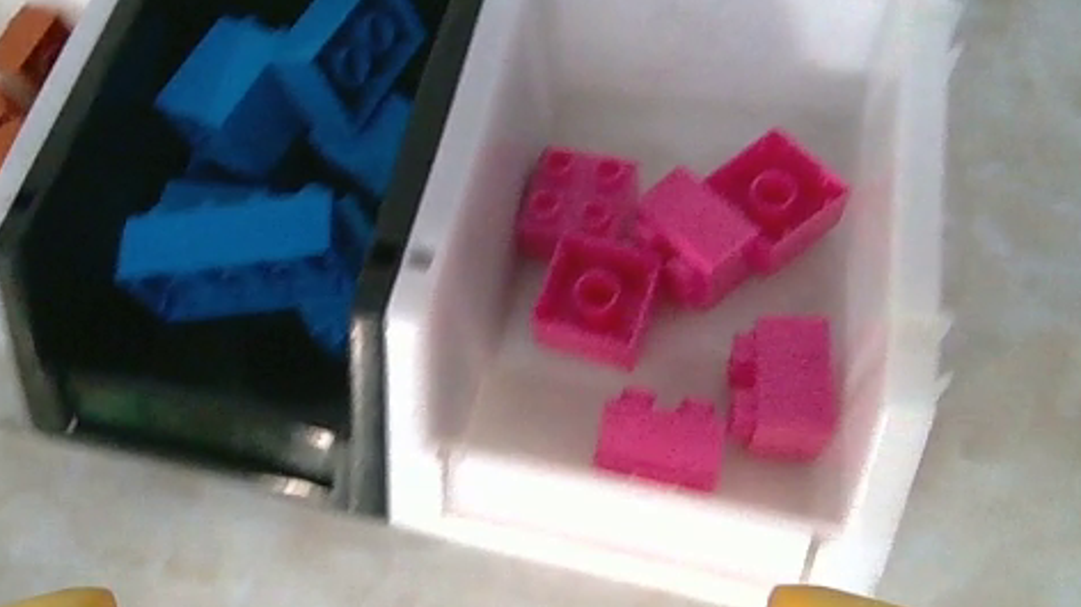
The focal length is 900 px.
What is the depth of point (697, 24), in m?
0.28
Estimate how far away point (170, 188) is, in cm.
30.5
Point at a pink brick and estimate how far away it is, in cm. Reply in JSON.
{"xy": [663, 445], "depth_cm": 23.4}
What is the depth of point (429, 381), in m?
0.23
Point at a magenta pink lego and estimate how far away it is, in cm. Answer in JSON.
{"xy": [775, 182], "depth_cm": 27.3}
